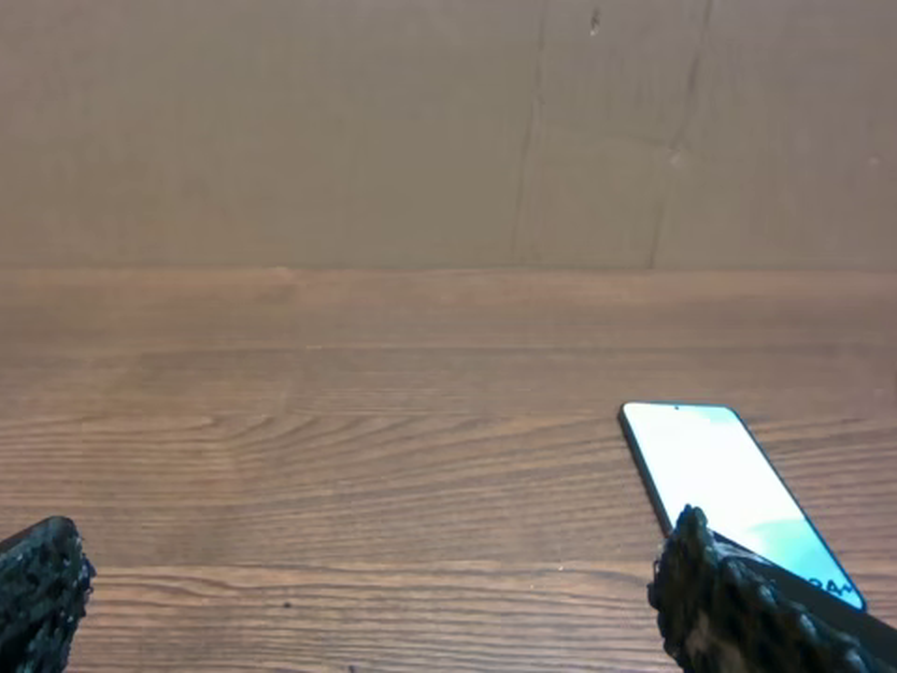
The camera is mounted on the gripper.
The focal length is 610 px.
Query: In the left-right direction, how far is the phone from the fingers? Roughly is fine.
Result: Right: 7 inches
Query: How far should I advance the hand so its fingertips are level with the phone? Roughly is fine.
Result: Around 9 inches
